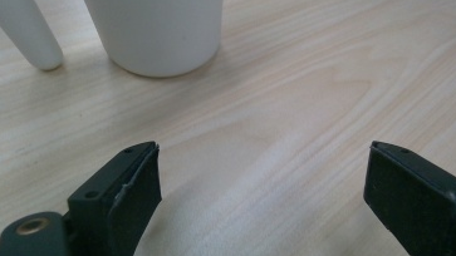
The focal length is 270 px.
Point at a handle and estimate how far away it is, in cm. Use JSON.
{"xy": [24, 26], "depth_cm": 12.8}
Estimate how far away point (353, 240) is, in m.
0.116
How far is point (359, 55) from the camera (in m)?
0.184
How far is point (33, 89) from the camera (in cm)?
14.6
